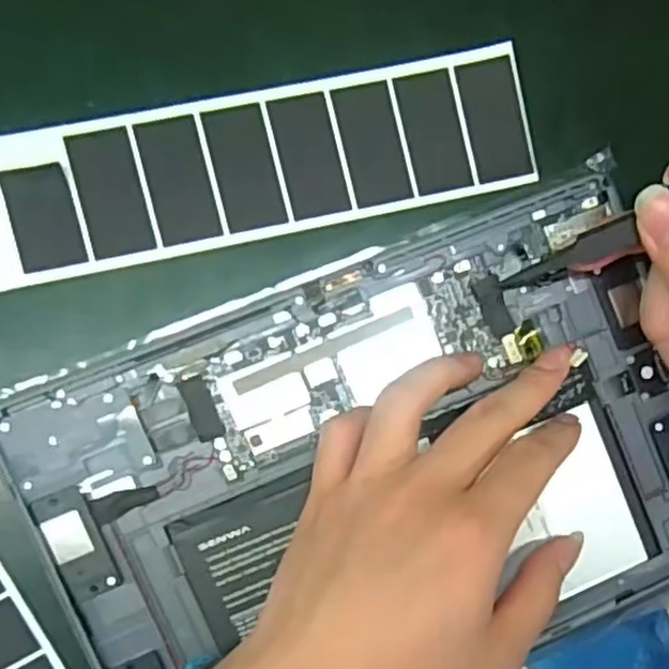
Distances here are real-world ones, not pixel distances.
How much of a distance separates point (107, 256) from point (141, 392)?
0.06 meters

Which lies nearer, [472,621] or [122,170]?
[472,621]

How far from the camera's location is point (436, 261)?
0.927 ft

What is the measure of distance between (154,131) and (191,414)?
0.390 feet

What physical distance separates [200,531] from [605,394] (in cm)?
16.9

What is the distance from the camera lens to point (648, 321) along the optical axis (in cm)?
26.0

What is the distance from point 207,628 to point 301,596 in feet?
0.21

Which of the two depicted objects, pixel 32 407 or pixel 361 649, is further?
pixel 32 407

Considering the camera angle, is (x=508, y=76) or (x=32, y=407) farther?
(x=508, y=76)

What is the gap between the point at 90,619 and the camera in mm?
262

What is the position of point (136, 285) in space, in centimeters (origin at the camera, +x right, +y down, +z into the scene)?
(-7.8, -1.7, 30.2)

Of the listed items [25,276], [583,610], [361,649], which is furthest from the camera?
[25,276]

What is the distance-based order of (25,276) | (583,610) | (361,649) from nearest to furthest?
(361,649) < (583,610) < (25,276)

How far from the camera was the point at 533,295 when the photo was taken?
11.12 inches

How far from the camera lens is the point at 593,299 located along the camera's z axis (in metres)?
0.28

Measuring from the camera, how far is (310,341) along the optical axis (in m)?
0.28

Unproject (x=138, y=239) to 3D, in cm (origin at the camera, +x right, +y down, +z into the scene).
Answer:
(-7.7, -3.6, 30.6)

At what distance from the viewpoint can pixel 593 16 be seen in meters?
0.33

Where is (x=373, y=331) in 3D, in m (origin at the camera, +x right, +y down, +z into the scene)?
(0.016, 0.000, 0.278)

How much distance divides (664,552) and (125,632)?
0.21 m

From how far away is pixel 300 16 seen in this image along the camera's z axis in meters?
0.32

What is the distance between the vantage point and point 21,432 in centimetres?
26.7

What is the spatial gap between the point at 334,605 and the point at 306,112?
202 mm
